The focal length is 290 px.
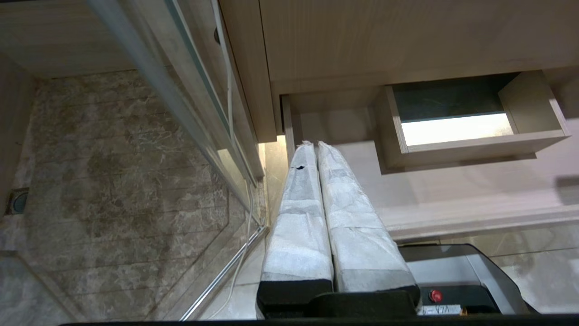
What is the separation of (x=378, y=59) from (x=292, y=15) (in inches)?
8.56

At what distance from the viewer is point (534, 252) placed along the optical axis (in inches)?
37.12

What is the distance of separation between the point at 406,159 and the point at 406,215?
0.144m

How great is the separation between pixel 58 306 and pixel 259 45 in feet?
3.300

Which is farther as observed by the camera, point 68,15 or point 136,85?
point 136,85

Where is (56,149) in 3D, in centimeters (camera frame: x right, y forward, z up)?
(-87.2, 108.6, 6.9)

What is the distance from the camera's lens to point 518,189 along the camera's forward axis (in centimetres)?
77.0

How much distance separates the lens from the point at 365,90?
0.750 m

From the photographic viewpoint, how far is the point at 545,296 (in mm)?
902

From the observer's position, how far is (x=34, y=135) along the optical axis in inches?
43.79

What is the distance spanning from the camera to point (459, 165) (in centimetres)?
79.3

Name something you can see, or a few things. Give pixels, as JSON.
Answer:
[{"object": "open drawer", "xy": [453, 217]}]

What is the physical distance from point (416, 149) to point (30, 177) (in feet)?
4.251

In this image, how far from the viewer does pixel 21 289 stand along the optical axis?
3.033 ft

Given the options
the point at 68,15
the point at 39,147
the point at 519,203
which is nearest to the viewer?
the point at 519,203

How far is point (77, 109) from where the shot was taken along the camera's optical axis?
114.2 cm

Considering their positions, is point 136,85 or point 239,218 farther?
point 136,85

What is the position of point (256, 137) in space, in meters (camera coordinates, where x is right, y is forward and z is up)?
(-0.091, 0.823, 0.086)
